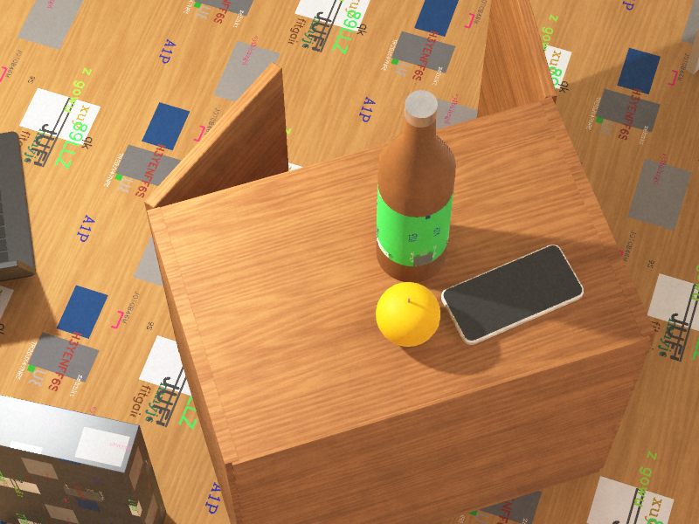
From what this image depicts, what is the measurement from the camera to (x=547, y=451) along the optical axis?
2041mm

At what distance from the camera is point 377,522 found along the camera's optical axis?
6.814ft

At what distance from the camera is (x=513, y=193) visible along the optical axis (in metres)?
1.887

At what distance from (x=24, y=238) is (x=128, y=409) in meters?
0.284

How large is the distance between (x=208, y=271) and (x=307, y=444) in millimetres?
222

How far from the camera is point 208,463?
2.192m

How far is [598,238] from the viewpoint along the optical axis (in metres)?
1.862

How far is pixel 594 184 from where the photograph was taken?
236.9cm

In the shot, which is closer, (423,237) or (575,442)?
(423,237)

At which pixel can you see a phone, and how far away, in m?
(512,294), 1.824 m

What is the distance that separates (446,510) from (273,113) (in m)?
0.532

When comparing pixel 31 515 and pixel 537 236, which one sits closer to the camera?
pixel 537 236

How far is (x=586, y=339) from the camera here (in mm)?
1810

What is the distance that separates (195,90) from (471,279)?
29.34 inches

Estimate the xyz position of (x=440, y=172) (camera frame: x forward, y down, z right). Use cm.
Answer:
(166.2, -8.6, 8.8)

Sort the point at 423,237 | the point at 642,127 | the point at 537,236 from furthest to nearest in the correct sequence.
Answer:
the point at 642,127 → the point at 537,236 → the point at 423,237

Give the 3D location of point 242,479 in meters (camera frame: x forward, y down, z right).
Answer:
(1.793, 0.225, -0.111)

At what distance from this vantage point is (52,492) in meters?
1.990
